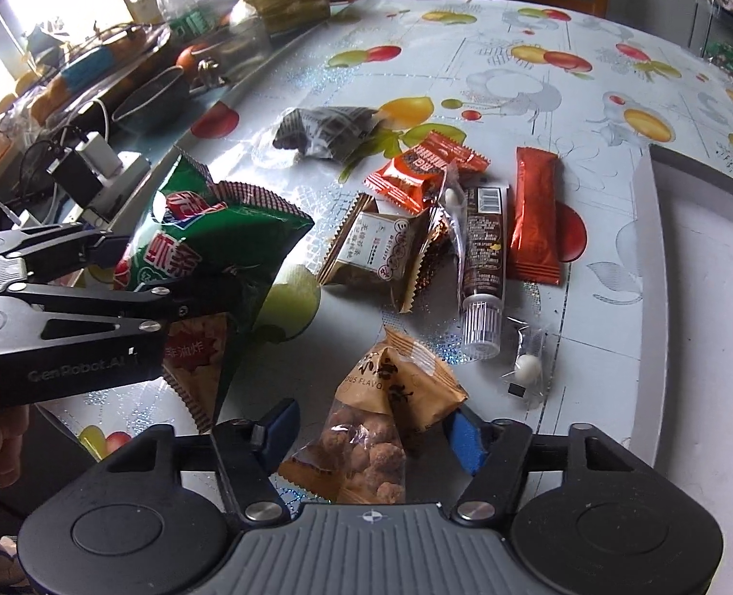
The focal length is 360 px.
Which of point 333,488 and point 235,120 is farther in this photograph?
point 235,120

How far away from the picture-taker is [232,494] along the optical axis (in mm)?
59

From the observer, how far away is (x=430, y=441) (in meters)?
0.17

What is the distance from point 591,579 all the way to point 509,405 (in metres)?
0.14

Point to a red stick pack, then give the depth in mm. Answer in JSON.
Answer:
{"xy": [532, 215], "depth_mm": 205}

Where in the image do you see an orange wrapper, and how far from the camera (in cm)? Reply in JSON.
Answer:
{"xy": [421, 173], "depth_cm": 22.9}

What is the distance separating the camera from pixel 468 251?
0.20 meters

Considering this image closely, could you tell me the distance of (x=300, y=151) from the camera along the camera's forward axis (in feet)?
0.99

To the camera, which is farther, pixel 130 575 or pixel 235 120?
pixel 235 120

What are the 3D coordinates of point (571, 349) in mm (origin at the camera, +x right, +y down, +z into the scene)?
(113, 27, 174)

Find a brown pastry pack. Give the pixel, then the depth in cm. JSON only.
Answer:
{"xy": [383, 248], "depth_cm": 19.2}

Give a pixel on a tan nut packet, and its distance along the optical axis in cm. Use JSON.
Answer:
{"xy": [387, 402], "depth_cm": 12.6}

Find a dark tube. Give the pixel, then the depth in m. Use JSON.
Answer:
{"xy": [482, 258], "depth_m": 0.191}

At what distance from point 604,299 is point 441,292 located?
3.99 inches

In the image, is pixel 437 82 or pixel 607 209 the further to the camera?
pixel 437 82

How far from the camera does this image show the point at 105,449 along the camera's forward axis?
0.659 ft

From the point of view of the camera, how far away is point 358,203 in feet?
0.69

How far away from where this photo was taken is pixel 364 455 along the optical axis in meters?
0.12

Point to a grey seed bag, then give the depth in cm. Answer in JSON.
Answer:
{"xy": [325, 128], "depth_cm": 26.8}

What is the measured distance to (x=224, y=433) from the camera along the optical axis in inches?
3.41

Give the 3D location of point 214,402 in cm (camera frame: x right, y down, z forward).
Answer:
(-8.2, 5.5, 17.5)

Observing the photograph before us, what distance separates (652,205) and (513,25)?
41.7 centimetres
